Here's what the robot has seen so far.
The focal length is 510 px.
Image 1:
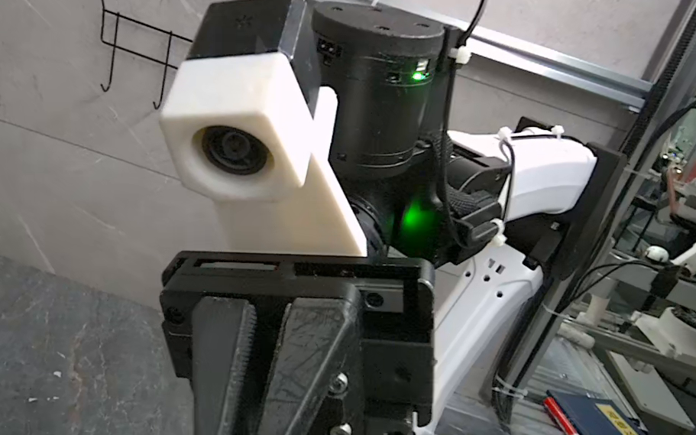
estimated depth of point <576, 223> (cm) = 47.7
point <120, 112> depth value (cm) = 72.2
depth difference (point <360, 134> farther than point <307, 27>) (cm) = 8.0
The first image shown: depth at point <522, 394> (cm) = 84.1
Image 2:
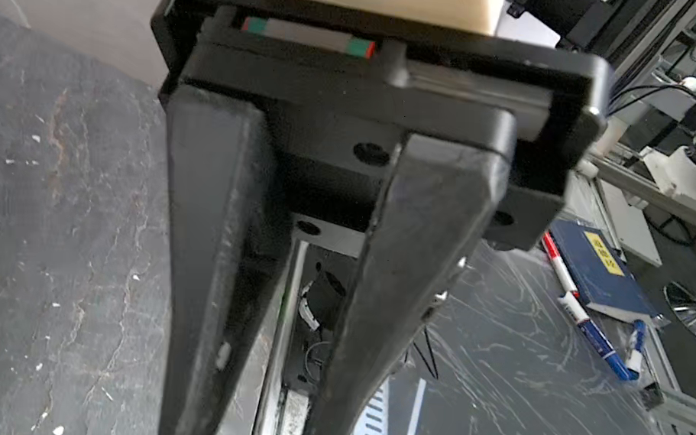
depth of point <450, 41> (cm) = 11.0
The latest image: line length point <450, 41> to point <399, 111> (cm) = 2.0
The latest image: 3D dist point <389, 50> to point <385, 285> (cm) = 4.5
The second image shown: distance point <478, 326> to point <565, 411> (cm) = 13.3
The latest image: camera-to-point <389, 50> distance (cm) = 10.9
